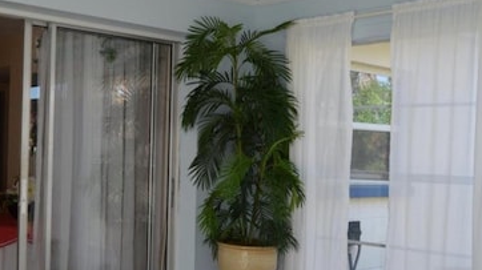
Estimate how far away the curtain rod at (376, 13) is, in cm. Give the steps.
Edges: (355, 15), (391, 10)
True size ~ 20.2 cm
Apparent size = sqrt((391 - 355)**2 + (15 - 10)**2) = 36 px
Focal length ~ 640 px
Depth = focal length * true size / apparent size = 640 * 20.2 / 36 = 359.1 cm
